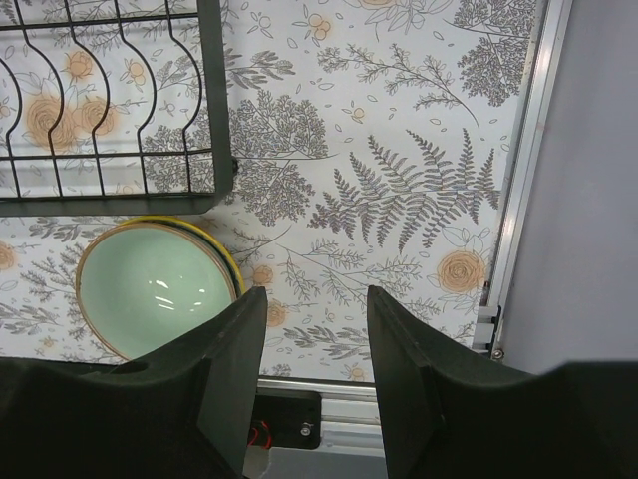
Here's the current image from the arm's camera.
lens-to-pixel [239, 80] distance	30 cm
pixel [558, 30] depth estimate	28 cm
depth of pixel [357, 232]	33 cm
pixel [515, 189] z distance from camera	33 cm
